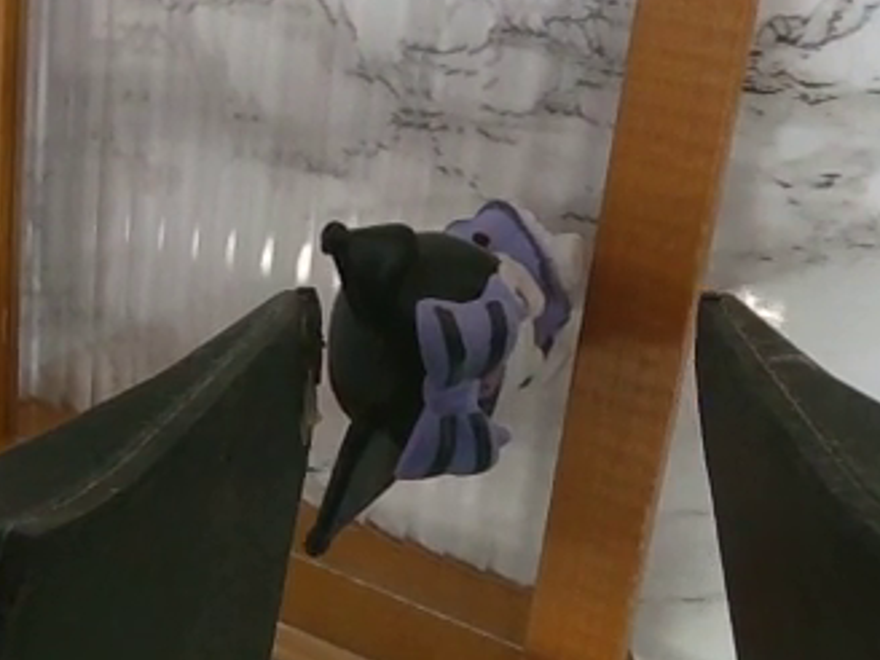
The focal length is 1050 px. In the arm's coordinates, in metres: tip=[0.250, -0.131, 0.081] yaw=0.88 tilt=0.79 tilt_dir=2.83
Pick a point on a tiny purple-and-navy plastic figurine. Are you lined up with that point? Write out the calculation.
Tiny purple-and-navy plastic figurine: pixel (430, 317)
Going straight down, the gripper lands at: (504, 322)
Offset right in the image ~ -0.007 m
Offset up in the image ~ 0.002 m
Image right, in the arm's axes = (cos(yaw), sin(yaw)) = (cos(0.88), sin(0.88)) = (0.637, 0.771)
Image up, in the arm's axes = (-sin(yaw), cos(yaw)) = (-0.771, 0.637)
Move = offset right * image right + offset up * image up = -0.007 * (0.637, 0.771) + 0.002 * (-0.771, 0.637) = (-0.006, -0.004) m
Goal = tip + move = (0.250, -0.131) + (-0.006, -0.004) = (0.244, -0.135) m
Distance to move = sqrt((-0.006)**2 + (-0.004)**2) = 0.007 m
Lined up (within 0.02 m)? 0.007 < 0.02, so yes
